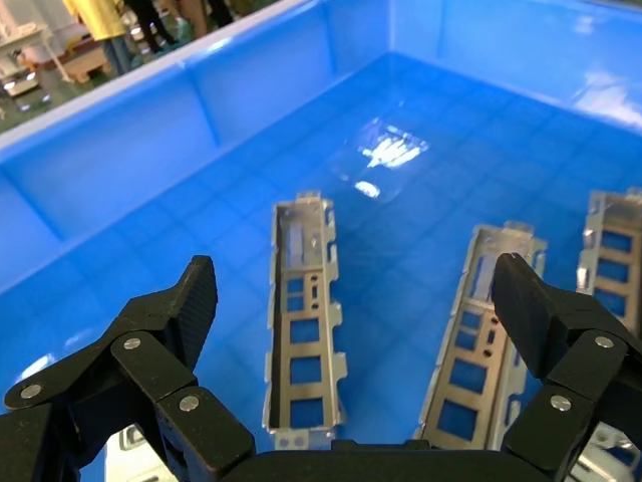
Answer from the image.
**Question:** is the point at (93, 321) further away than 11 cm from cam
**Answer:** Yes

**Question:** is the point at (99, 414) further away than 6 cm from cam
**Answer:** Yes

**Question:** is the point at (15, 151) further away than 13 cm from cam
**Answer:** Yes

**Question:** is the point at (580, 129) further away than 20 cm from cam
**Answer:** Yes

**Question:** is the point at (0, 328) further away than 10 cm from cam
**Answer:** Yes

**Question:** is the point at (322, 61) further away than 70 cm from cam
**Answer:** No

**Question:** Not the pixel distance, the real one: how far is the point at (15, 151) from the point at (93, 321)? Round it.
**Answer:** 10 cm

